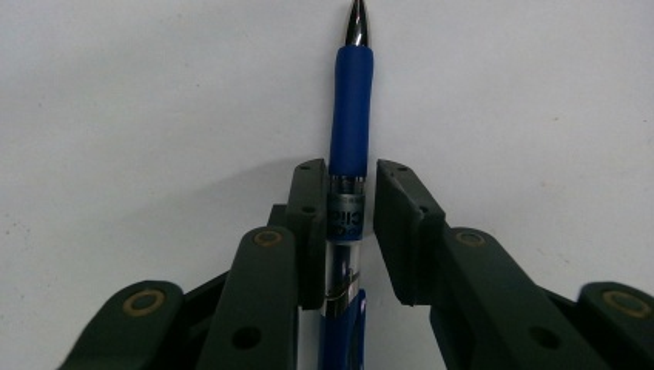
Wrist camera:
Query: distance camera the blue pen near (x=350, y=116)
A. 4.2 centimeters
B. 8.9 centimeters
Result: B.
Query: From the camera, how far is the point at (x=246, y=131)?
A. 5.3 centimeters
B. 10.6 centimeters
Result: B.
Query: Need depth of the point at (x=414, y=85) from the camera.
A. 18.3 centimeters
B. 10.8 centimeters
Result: B.
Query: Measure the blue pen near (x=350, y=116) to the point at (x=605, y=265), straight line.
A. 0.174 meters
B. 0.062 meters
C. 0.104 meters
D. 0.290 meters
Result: C.
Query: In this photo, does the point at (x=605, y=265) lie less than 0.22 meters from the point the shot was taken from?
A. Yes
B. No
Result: A.
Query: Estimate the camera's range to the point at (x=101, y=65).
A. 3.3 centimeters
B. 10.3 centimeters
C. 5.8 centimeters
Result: B.
